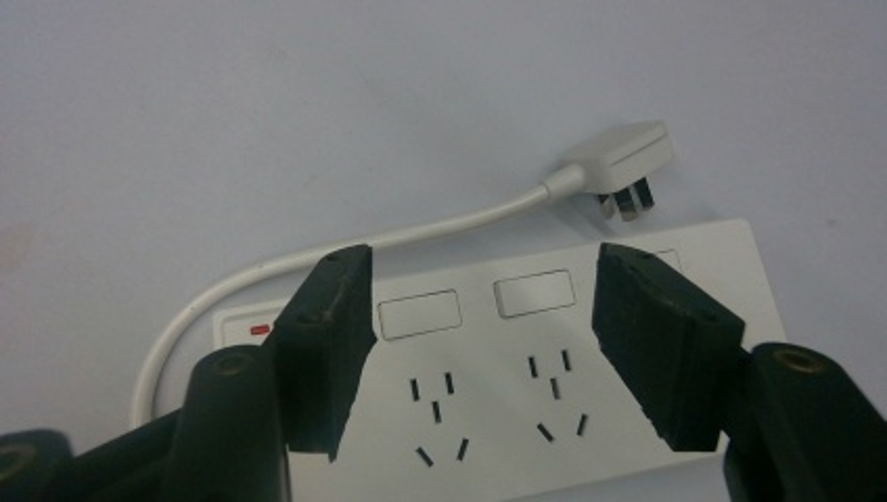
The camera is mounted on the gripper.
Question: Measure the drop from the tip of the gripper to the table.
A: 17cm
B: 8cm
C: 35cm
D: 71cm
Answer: B: 8cm

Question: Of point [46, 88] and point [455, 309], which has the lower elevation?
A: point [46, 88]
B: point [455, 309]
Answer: A: point [46, 88]

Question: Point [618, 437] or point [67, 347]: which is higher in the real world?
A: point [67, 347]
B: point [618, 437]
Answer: B: point [618, 437]

